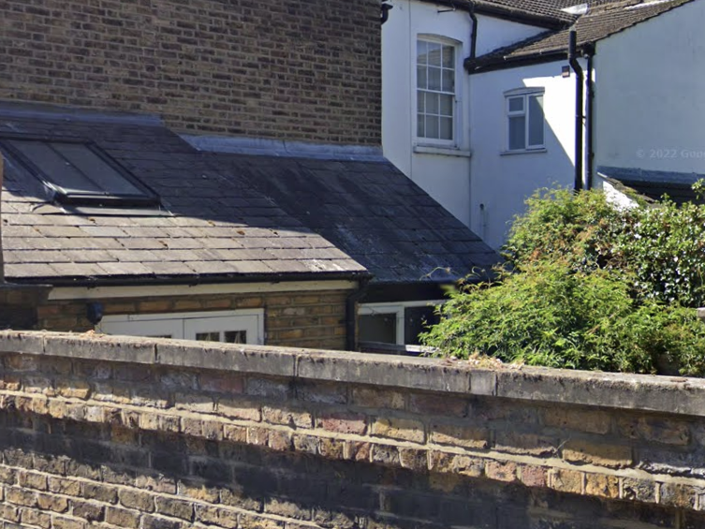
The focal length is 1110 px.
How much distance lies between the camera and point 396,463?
417 centimetres

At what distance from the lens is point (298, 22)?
49.4 ft

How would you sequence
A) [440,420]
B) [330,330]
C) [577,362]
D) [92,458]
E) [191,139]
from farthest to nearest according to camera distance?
[191,139] → [330,330] → [577,362] → [92,458] → [440,420]

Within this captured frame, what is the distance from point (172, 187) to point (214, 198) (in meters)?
0.47

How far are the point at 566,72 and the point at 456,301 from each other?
8933 mm

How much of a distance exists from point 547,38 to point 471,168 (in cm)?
261

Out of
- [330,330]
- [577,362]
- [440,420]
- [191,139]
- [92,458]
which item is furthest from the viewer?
[191,139]

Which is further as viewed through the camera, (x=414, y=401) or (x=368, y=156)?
(x=368, y=156)

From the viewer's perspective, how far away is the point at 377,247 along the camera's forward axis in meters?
12.7

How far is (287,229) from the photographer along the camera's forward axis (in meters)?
11.8

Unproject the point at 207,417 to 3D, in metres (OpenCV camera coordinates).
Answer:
(-0.63, 0.67, 4.85)

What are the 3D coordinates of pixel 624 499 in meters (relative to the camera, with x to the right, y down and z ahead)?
(0.88, 0.76, 3.58)

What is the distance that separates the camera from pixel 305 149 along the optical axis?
1506 centimetres

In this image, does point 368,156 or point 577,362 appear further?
point 368,156

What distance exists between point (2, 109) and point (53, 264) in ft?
11.8

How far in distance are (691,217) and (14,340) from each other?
8.29m

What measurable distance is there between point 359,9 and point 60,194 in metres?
6.70

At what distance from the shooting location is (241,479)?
481 cm

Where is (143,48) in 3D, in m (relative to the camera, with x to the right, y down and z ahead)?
(-2.51, -2.60, 13.41)

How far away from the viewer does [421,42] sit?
18659 mm

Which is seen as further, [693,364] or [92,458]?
[693,364]

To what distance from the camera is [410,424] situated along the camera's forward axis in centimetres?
413

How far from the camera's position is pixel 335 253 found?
38.3 feet
